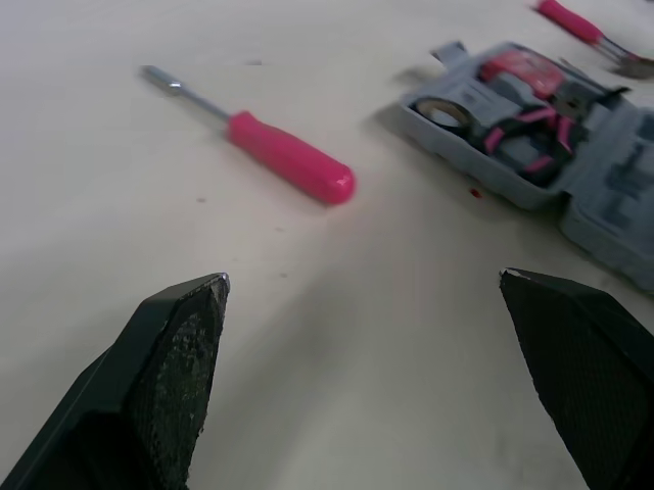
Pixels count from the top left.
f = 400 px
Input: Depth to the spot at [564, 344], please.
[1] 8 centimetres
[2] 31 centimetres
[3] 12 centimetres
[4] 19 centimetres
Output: [1]
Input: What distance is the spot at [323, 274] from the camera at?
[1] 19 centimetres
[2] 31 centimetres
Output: [1]
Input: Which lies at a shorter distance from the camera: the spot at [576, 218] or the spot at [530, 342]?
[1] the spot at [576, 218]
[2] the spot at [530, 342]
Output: [2]
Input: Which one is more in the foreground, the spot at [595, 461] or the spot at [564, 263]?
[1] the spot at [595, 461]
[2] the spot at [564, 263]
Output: [1]
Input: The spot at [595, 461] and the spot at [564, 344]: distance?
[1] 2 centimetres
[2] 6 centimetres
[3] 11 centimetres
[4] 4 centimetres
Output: [1]
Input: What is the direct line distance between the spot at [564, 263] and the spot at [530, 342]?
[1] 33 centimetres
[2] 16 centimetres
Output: [2]
